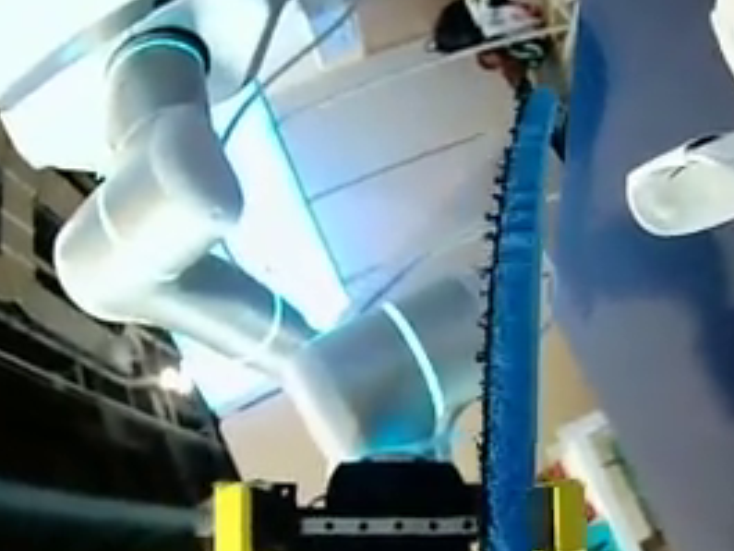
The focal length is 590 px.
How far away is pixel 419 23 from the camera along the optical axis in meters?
2.972

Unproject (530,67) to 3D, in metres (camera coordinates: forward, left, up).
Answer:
(2.671, -0.726, 1.042)

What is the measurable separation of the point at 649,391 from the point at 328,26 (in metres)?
2.677

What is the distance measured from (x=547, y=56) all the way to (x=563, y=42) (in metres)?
0.225

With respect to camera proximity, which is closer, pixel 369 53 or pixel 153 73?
pixel 153 73

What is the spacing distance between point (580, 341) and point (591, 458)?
2.788ft

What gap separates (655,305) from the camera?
0.614m

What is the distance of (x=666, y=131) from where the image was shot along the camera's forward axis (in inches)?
17.93

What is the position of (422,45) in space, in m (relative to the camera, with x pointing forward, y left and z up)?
(3.024, -0.232, 1.260)

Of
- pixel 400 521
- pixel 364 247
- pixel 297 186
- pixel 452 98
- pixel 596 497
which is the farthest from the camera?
pixel 452 98

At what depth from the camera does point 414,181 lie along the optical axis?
267.9 cm

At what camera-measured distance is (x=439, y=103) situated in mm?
2844

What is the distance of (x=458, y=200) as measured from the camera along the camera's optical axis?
2.597m

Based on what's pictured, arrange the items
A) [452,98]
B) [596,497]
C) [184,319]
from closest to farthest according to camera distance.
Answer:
[184,319] → [596,497] → [452,98]

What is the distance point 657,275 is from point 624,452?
0.513 m

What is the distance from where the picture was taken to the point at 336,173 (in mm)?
2756

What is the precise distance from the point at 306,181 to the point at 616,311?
2.168 metres

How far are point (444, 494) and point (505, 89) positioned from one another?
2.869m

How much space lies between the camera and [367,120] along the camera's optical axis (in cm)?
285.6

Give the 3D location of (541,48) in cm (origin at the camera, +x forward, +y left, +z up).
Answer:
(246.8, -72.0, 107.0)

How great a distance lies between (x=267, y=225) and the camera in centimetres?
206.0

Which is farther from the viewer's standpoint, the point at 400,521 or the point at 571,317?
the point at 571,317

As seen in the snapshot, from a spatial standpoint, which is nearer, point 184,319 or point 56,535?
point 184,319
